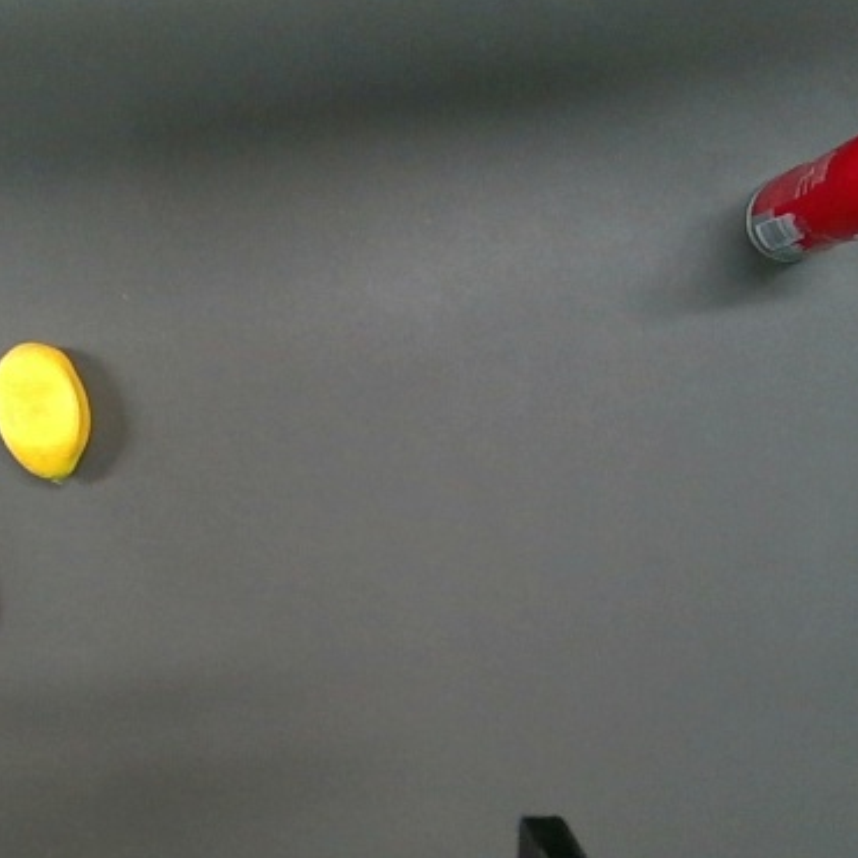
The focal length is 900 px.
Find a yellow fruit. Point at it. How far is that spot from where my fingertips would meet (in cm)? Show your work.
Where the fingertips would meet: pixel (247, 834), depth ~ 15.5 cm
Yellow fruit: pixel (42, 411), depth ~ 54.7 cm
Ahead = object depth - fingertip depth = 54.7 - 15.5 = 39.2 cm
Right of the fingertips ~ -15.0 cm
Down from the fingertips ~ -12.4 cm
Distance = sqrt(ahead**2 + right**2 + down**2) = sqrt(39.2**2 + (-15.0)**2 + (-12.4)**2) = 43.8 cm
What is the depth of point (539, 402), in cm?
57.5
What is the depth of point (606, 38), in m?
0.54
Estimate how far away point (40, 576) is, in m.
0.60
